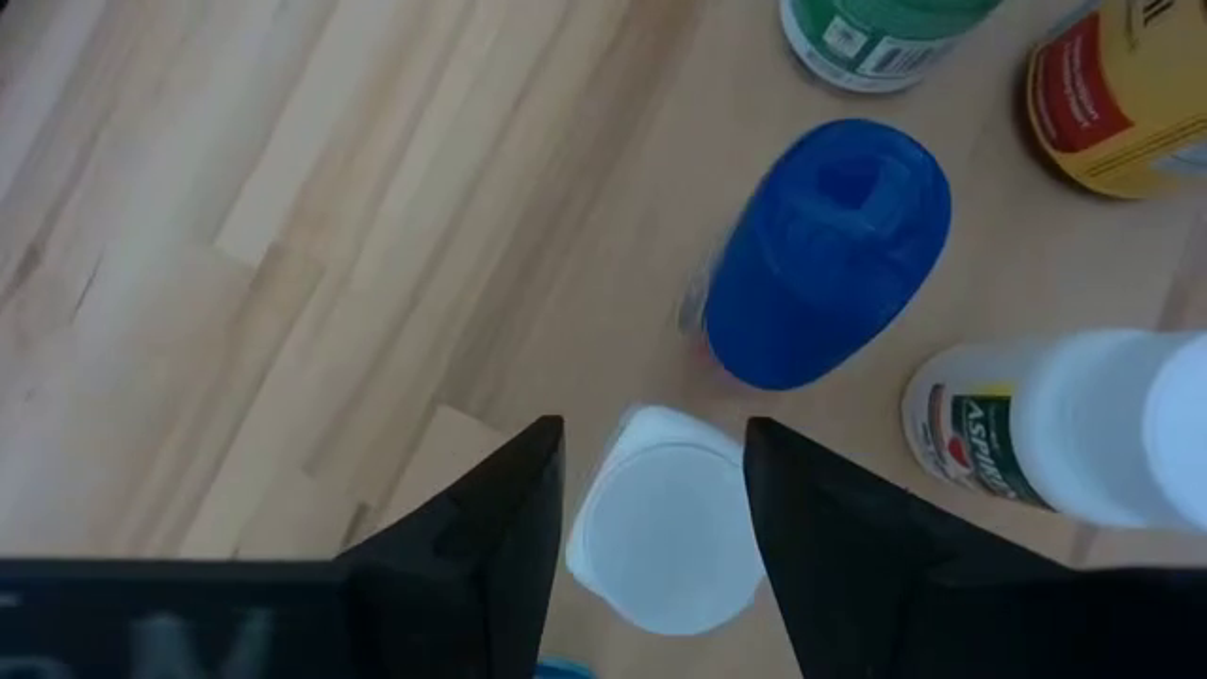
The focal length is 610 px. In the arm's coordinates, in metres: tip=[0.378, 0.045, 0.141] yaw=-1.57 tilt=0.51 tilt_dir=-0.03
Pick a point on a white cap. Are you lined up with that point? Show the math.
White cap: at (664, 547)
Where the gripper would land: (655, 451)
Gap right in the picture: about 0.002 m
Gap up in the picture: about -0.020 m
Picture right, in the arm's axes = (cos(yaw), sin(yaw)) = (cos(-1.57), sin(-1.57)) = (0.001, -1.000)
Picture up, in the arm's axes = (-sin(yaw), cos(yaw)) = (1.000, 0.001)
Move = gap right * picture right + gap up * picture up = 0.002 * (0.001, -1.000) + (-0.020) * (1.000, 0.001) = (-0.020, -0.002) m
New position = tip + move = (0.378, 0.045) + (-0.020, -0.002) = (0.358, 0.043) m
Length of the move = sqrt((-0.020)^2 + (-0.002)^2) = 0.02010 m
Lined up (within 0.02 m)? 0.02010 >= 0.02, so no
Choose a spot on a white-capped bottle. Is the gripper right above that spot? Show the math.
White-capped bottle: at (1058, 423)
Where the gripper would land: (655, 451)
Gap right in the picture: about 0.101 m
Gap up in the picture: about 0.006 m
Picture right, in the arm's axes = (cos(yaw), sin(yaw)) = (cos(-1.57), sin(-1.57)) = (0.001, -1.000)
Picture up, in the arm's axes = (-sin(yaw), cos(yaw)) = (1.000, 0.001)
Move = gap right * picture right + gap up * picture up = 0.101 * (0.001, -1.000) + 0.006 * (1.000, 0.001) = (0.006, -0.101) m
New position = tip + move = (0.378, 0.045) + (0.006, -0.101) = (0.384, -0.056) m
Length of the move = sqrt(0.006^2 + (-0.101)^2) = 0.101 m
Lined up (within 0.02 m)? 0.101 >= 0.02, so no
